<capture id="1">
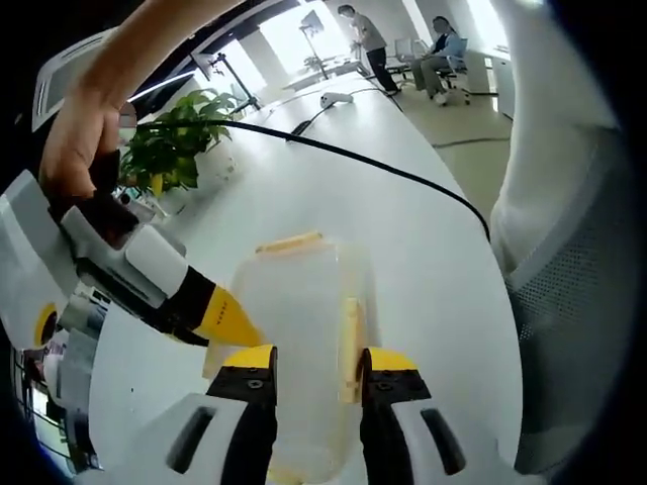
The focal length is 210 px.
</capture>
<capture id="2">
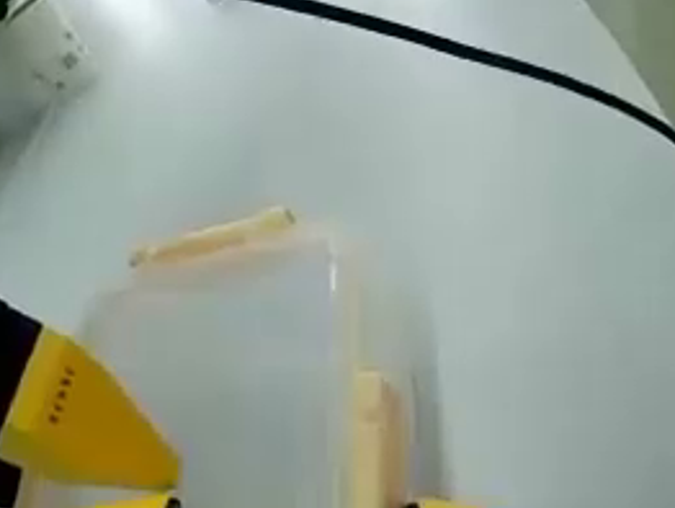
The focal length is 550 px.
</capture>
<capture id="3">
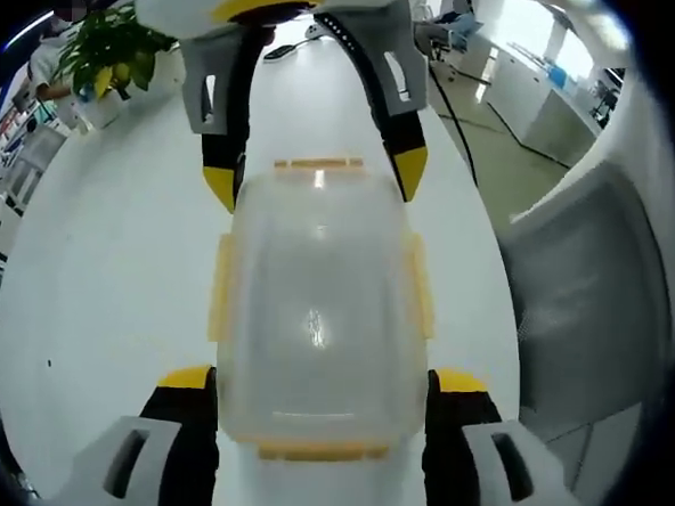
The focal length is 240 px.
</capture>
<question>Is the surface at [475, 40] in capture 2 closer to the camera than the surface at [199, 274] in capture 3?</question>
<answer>no</answer>
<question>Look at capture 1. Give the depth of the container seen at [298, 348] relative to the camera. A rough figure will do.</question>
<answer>184 millimeters</answer>
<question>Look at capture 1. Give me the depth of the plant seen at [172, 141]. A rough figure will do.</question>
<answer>394 millimeters</answer>
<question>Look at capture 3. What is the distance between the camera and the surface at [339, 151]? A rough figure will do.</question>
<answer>268 millimeters</answer>
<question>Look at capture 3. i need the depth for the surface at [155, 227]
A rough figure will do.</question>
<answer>215 millimeters</answer>
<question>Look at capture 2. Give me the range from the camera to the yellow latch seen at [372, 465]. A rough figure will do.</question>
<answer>121 millimeters</answer>
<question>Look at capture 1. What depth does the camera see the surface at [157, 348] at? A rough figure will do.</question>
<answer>279 millimeters</answer>
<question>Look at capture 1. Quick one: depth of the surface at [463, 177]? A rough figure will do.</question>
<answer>1273 millimeters</answer>
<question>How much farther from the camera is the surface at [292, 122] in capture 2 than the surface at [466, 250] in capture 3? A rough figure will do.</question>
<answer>112 millimeters</answer>
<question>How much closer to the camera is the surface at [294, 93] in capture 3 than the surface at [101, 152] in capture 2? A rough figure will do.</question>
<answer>81 millimeters</answer>
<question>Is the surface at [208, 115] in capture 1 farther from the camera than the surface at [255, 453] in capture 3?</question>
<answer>yes</answer>
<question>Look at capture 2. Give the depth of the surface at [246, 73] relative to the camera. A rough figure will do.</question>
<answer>398 millimeters</answer>
